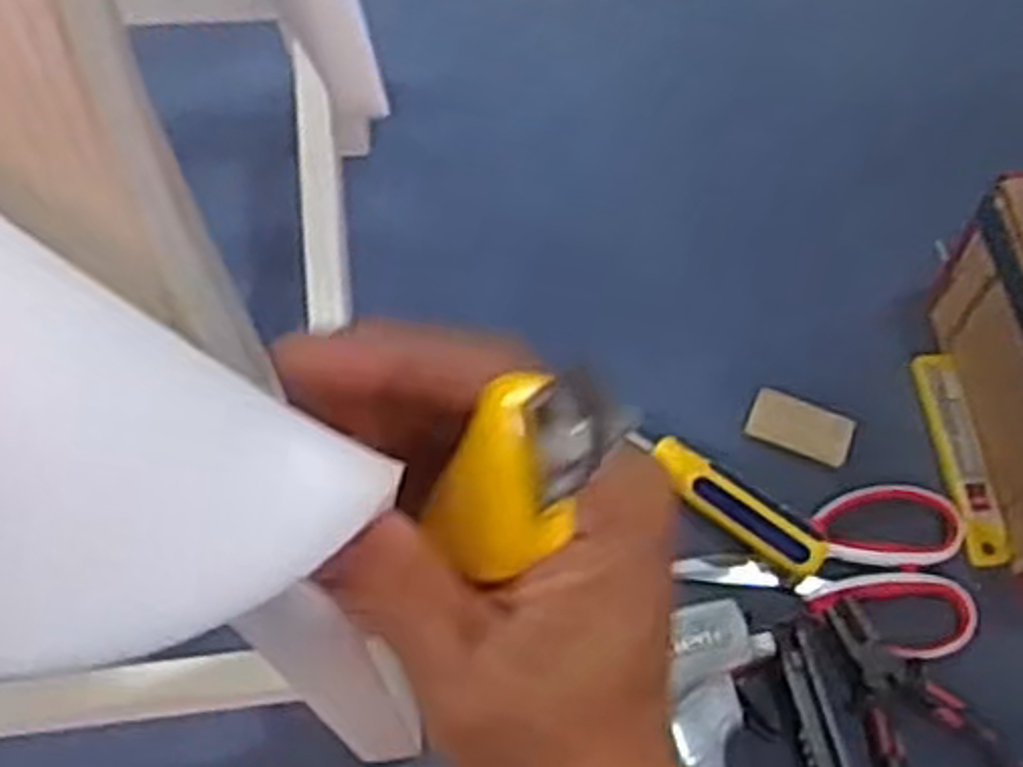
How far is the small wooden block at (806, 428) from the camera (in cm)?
79.2
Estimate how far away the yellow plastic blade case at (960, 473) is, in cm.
77.3
